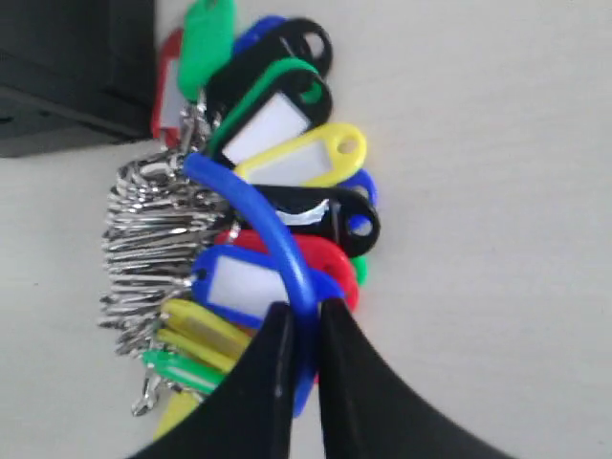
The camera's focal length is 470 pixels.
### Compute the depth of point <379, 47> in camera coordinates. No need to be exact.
I'd estimate 15 centimeters.

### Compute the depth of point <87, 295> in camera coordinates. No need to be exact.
I'd estimate 20 centimeters.

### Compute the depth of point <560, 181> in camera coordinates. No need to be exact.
I'd estimate 13 centimeters.

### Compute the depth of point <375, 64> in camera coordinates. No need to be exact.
I'd estimate 15 centimeters.

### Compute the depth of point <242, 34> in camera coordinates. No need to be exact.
I'd estimate 18 centimeters.

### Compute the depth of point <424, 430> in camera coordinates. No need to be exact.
I'd estimate 6 centimeters.

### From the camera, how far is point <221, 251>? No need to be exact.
It's 14 centimeters away.

